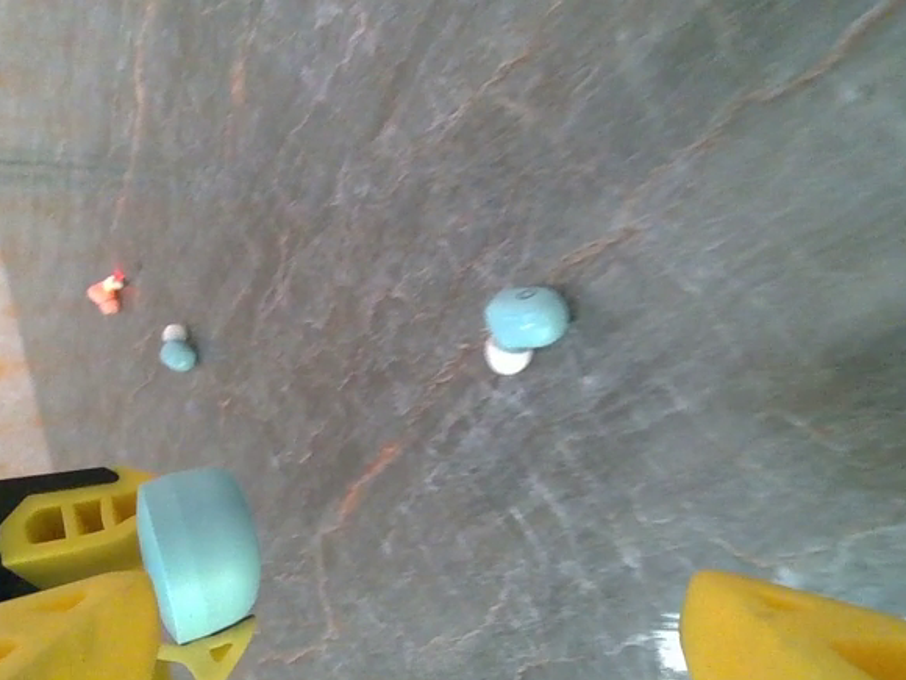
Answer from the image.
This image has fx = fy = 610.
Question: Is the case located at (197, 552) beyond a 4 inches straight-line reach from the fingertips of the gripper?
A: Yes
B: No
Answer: B: No

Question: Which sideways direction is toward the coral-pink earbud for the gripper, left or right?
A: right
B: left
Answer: B: left

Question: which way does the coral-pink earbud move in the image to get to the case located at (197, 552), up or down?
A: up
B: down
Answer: B: down

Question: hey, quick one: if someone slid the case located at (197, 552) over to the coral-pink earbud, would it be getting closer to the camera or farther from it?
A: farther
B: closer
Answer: A: farther

